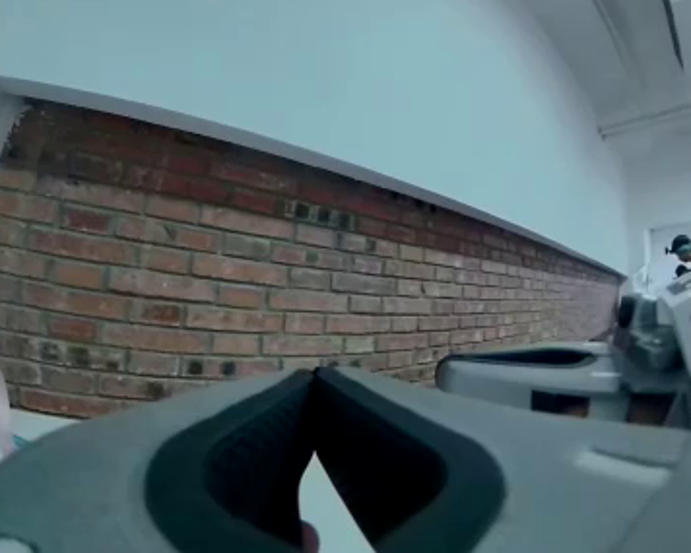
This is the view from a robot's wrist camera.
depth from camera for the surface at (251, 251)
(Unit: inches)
Roughly 26.7 in from the viewpoint.
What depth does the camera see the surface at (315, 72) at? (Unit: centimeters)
Approximately 57.3 cm.
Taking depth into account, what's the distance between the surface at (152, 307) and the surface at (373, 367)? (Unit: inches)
I'd say 25.5 in.
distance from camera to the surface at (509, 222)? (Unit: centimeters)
The depth is 109.5 cm.
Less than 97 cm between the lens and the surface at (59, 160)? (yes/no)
yes
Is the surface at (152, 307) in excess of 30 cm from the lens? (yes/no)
yes
